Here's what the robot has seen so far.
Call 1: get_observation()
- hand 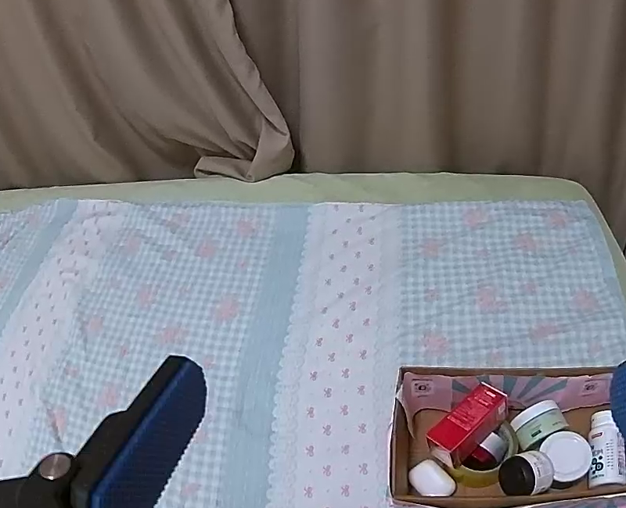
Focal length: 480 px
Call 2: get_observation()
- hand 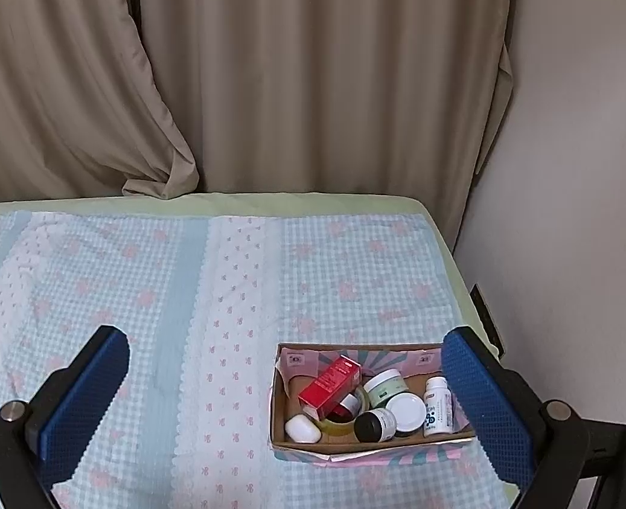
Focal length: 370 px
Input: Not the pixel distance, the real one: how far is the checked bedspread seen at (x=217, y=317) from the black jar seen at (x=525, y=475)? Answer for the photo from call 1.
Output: ~52.4 cm
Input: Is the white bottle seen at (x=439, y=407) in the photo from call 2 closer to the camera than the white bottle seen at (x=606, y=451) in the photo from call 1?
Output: No
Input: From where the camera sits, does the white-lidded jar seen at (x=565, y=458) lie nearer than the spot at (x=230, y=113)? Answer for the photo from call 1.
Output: Yes
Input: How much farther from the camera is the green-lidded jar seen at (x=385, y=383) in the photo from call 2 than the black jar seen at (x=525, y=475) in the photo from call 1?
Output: 11.9 cm
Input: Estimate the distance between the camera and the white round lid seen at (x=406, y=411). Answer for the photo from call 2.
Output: ~52.6 cm
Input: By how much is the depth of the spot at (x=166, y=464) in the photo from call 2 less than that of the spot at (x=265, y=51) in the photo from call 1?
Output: 40.3 cm
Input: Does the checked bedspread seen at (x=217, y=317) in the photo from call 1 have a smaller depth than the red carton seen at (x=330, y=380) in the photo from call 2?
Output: No
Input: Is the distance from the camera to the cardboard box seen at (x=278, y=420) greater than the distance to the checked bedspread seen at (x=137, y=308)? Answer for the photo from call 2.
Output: No
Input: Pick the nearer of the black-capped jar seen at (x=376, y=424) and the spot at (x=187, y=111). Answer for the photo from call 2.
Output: The black-capped jar seen at (x=376, y=424)
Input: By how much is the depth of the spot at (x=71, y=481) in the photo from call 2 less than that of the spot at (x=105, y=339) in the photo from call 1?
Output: 34.1 cm
